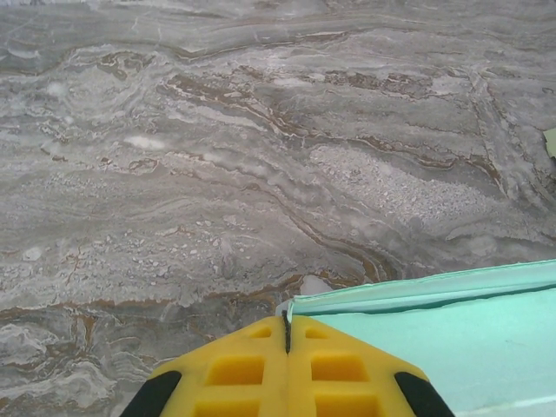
point 256,351 vs point 192,312 nearer camera:
Point 256,351.
point 24,360 depth from viewpoint:
17.8 cm.
nearest to cam (point 347,327|point 29,32):
Point 347,327.
point 96,206 depth estimate:
23.8 cm.
depth reading for point 169,247:
22.5 cm.
Euclidean point 256,351–point 24,360:
17.7 cm.
